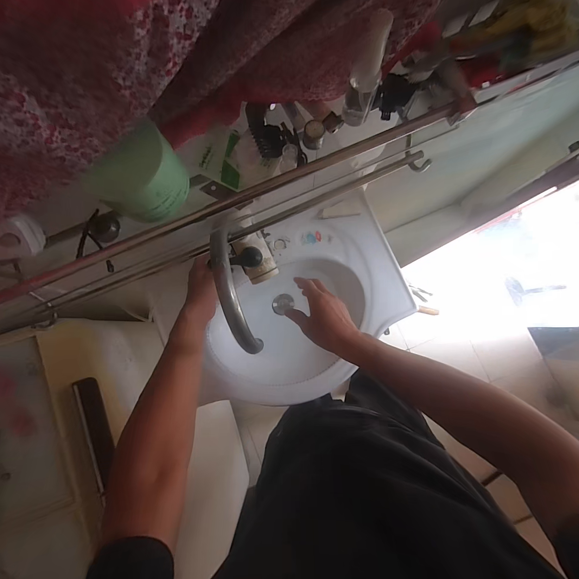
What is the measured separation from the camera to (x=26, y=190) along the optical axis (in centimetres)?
23.0

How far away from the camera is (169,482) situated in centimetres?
31.2

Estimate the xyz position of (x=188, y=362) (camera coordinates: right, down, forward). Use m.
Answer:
(-0.155, 0.111, 0.415)

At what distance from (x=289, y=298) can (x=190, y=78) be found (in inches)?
22.94

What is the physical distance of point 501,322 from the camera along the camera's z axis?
4.374 ft

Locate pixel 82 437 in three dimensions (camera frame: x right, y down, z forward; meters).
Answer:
(-0.412, 0.293, 0.540)

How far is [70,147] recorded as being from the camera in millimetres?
210

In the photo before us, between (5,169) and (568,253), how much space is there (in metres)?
1.925

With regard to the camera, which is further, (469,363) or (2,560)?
(469,363)

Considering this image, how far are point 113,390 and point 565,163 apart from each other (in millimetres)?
984

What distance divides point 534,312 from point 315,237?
5.010 ft

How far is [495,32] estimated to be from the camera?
30.4 cm

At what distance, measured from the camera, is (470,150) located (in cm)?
107.9

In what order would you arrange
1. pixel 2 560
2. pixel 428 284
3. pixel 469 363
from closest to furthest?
pixel 2 560 < pixel 469 363 < pixel 428 284

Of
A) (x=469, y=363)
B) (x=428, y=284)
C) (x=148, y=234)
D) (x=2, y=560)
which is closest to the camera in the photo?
(x=148, y=234)

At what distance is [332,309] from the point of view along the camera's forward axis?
432mm

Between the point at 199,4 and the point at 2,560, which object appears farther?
the point at 2,560

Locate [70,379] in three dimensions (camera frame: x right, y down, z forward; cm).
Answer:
(-44.6, 18.3, 55.5)

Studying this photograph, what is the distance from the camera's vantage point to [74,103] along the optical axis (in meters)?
0.193

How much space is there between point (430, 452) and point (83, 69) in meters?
0.553

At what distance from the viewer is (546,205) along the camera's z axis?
1.282 m

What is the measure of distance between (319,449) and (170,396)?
8.95 inches

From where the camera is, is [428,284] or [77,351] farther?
[428,284]
